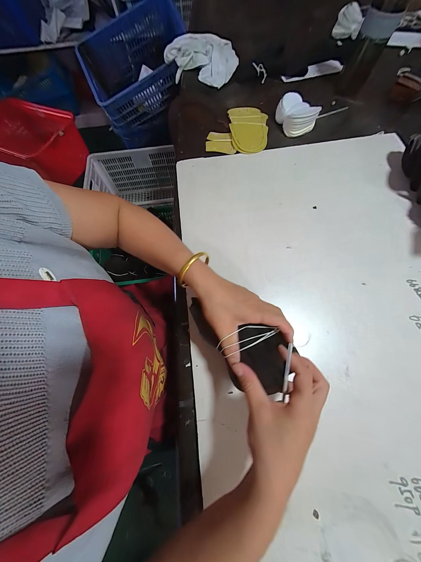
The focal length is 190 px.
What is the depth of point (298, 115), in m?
0.487
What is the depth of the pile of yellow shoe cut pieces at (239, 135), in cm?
52.1
